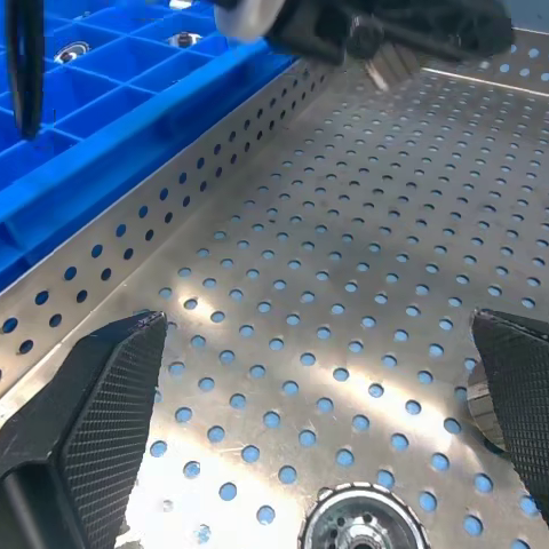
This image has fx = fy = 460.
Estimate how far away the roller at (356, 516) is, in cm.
13.6
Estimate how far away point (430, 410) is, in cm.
18.6
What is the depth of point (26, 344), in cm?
19.4
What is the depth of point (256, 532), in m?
0.15
